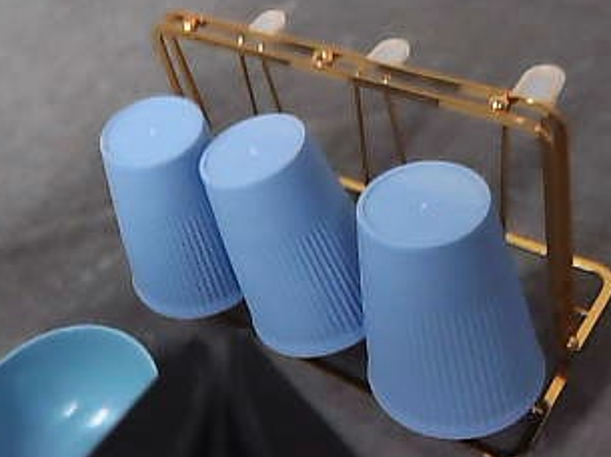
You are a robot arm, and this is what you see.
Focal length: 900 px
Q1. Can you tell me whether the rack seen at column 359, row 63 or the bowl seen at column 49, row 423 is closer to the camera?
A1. the rack

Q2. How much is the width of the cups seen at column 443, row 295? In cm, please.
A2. approximately 6.9 cm

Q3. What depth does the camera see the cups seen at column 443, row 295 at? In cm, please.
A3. approximately 36.8 cm

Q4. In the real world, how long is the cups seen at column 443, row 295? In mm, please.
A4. approximately 125 mm

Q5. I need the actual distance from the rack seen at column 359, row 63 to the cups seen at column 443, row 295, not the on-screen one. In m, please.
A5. approximately 0.115 m

